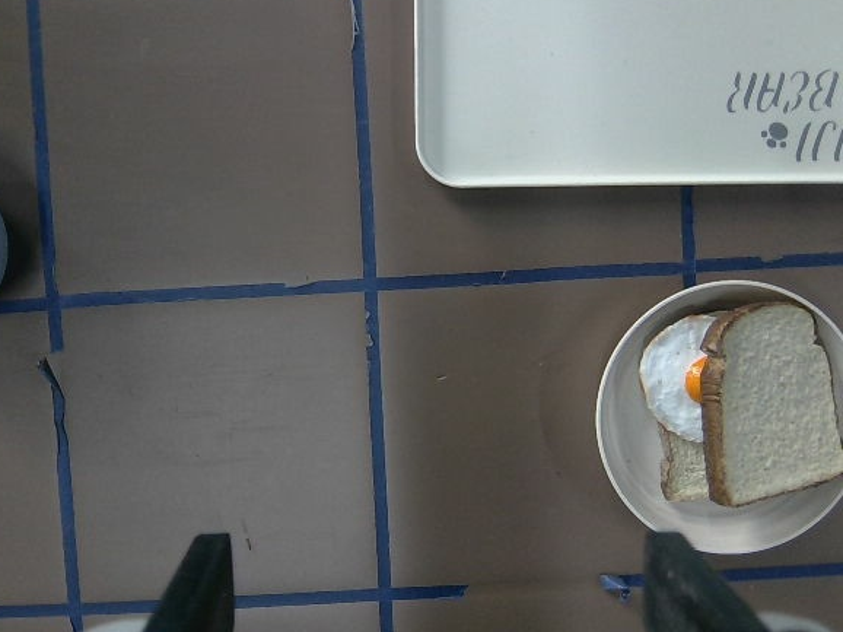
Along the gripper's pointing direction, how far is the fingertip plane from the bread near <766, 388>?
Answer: Approximately 12.4 in.
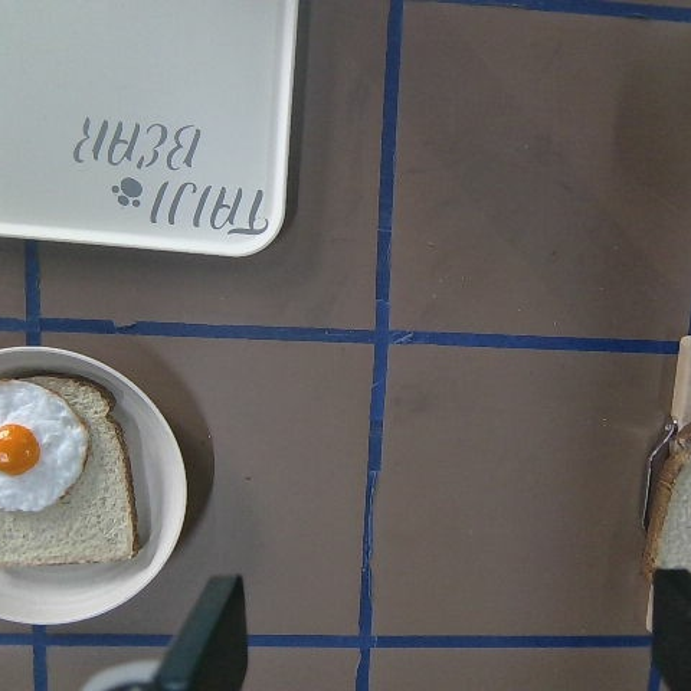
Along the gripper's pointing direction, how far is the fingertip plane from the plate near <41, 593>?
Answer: Approximately 12.2 in.
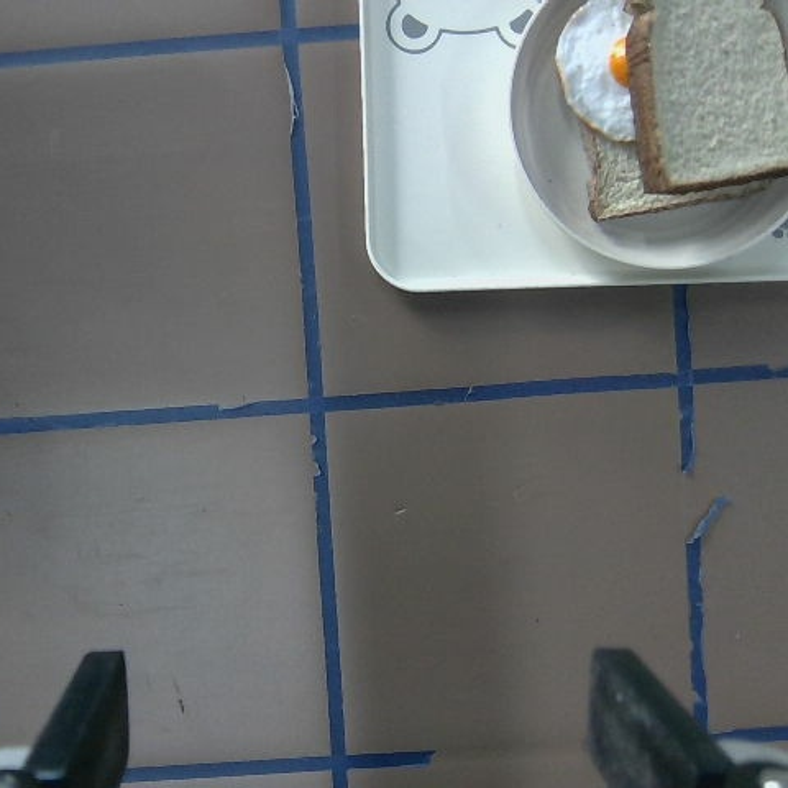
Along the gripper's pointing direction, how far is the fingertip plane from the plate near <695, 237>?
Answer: Approximately 13.3 in.
